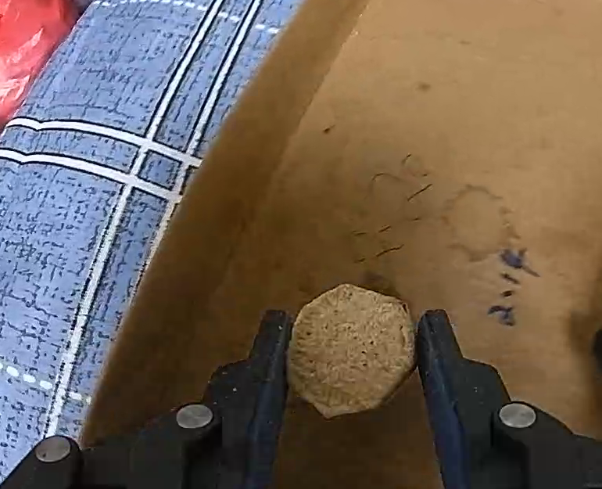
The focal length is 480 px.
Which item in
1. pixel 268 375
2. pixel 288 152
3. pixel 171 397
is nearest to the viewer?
pixel 268 375

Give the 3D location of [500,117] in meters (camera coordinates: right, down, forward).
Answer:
(0.079, -0.050, 0.174)

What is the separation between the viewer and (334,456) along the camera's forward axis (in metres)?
0.131

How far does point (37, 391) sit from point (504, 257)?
0.157 meters

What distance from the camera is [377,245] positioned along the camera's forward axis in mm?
154

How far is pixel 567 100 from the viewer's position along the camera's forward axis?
7.05 inches

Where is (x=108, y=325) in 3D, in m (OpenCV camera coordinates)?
(-0.059, 0.025, 0.137)

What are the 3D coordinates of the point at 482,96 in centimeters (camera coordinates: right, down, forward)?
(7.3, -5.9, 17.8)

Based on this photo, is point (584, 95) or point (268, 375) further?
point (584, 95)

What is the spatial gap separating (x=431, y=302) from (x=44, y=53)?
0.519 m

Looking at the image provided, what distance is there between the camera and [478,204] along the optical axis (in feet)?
0.524

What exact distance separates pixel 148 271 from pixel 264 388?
4.2 centimetres

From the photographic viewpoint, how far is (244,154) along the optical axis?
0.142 m

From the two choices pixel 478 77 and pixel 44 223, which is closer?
pixel 44 223

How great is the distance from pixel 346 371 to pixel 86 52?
0.161m

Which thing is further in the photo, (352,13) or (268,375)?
(352,13)

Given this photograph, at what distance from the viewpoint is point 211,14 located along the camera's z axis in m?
0.184

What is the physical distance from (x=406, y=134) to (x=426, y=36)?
55mm

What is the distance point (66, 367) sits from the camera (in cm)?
13.0

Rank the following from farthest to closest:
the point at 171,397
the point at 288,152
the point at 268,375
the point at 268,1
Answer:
the point at 268,1, the point at 288,152, the point at 171,397, the point at 268,375

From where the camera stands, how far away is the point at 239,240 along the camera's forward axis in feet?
0.505

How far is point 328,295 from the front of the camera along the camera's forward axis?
11.4 cm

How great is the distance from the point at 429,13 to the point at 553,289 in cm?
13.4
